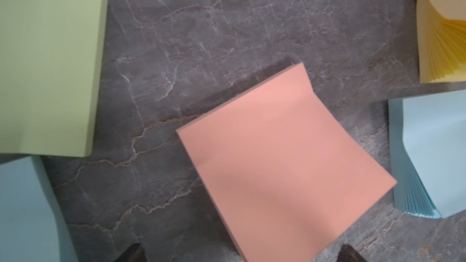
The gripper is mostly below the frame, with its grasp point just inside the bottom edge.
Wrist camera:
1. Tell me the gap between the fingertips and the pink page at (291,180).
About 1.6 in
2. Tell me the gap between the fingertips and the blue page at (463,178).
About 6.6 in
